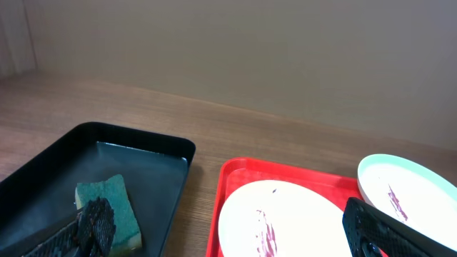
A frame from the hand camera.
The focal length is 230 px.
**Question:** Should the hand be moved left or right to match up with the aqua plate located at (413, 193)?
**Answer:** right

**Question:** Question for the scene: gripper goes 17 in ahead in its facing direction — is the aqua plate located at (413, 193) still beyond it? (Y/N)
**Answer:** N

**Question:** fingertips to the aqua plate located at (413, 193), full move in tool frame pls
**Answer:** 12.7 in right, then 8.0 in down, then 9.4 in forward

